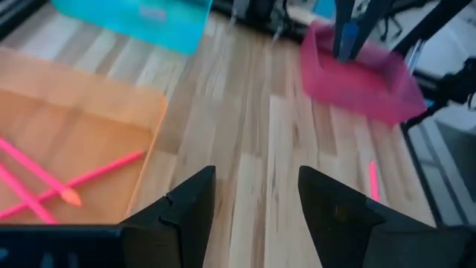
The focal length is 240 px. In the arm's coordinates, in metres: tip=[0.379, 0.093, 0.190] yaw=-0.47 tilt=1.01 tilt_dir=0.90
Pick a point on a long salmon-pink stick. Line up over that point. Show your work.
Long salmon-pink stick: pixel (68, 193)
Where the gripper would land: (194, 257)
Error right in the picture ~ -0.141 m
Error up in the picture ~ 0.051 m
Picture right, in the arm's axes = (cos(yaw), sin(yaw)) = (cos(-0.47), sin(-0.47)) = (0.892, -0.453)
Picture up, in the arm's axes = (-sin(yaw), cos(yaw)) = (0.453, 0.892)
Move = error right * picture right + error up * picture up = -0.141 * (0.892, -0.453) + 0.051 * (0.453, 0.892) = (-0.103, 0.109) m
Goal = tip + move = (0.379, 0.093) + (-0.103, 0.109) = (0.276, 0.202) m
Distance to move = sqrt((-0.103)**2 + 0.109**2) = 0.150 m
Lined up before the move (within 0.02 m)? 0.150 >= 0.02, so no
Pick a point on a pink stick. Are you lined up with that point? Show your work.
Pink stick: pixel (114, 164)
Where the gripper would land: (194, 257)
Error right in the picture ~ -0.108 m
Error up in the picture ~ 0.094 m
Picture right, in the arm's axes = (cos(yaw), sin(yaw)) = (cos(-0.47), sin(-0.47)) = (0.892, -0.453)
Picture up, in the arm's axes = (-sin(yaw), cos(yaw)) = (0.453, 0.892)
Move = error right * picture right + error up * picture up = -0.108 * (0.892, -0.453) + 0.094 * (0.453, 0.892) = (-0.054, 0.133) m
Goal = tip + move = (0.379, 0.093) + (-0.054, 0.133) = (0.325, 0.226) m
Distance to move = sqrt((-0.054)**2 + 0.133**2) = 0.144 m
Lined up (within 0.02 m)? 0.144 >= 0.02, so no
